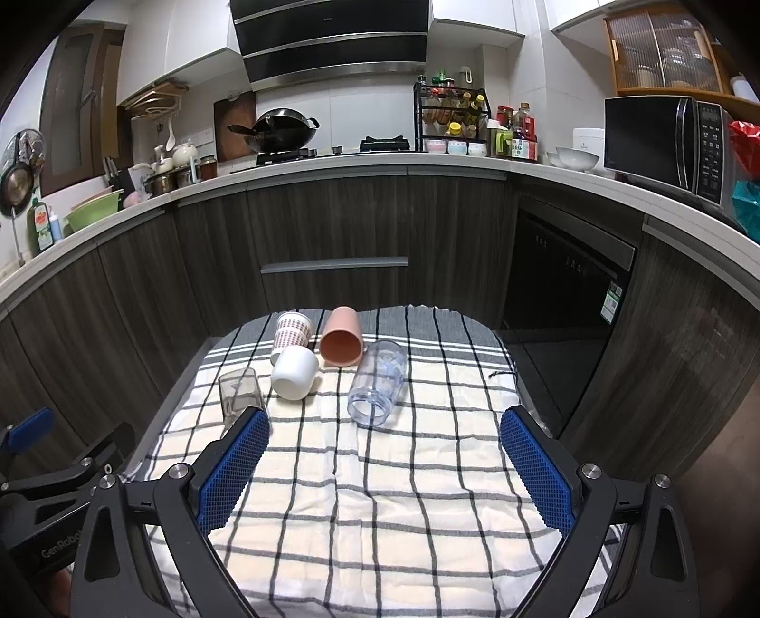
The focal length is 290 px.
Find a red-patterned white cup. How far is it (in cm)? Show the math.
Pixel: (289, 333)
Edges: (274, 336), (308, 342)
Size in pixels = sqrt((308 - 274)^2 + (342 - 336)^2) = 35 px
True size ≈ 6.1 cm
Distance = focal length * true size / size in pixels = 290 * 6.1 / 35 = 50.5 cm
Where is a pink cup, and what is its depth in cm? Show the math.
Pixel: (341, 342)
Edges: (341, 306), (341, 367)
Size in pixels = 367 - 306 = 61 px
True size ≈ 11.3 cm
Distance = focal length * true size / size in pixels = 290 * 11.3 / 61 = 53.7 cm
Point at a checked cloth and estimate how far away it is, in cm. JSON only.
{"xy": [380, 498], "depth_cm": 29.2}
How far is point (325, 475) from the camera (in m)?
0.320
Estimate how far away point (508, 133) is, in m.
0.898
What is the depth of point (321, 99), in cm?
116.3
